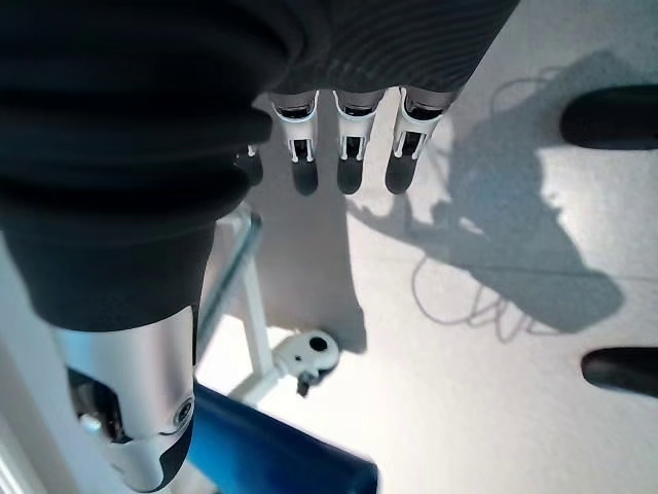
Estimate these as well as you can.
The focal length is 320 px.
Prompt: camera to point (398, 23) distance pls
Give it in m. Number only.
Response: 0.067

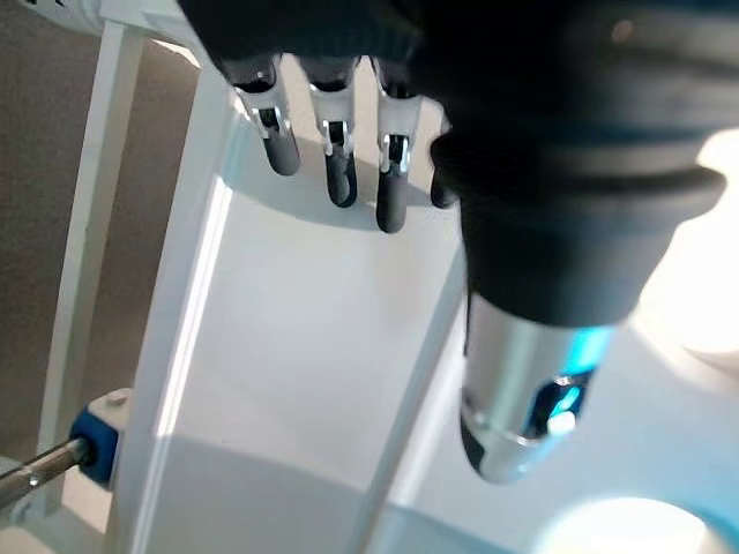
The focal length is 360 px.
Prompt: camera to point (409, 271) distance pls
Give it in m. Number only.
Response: 0.174

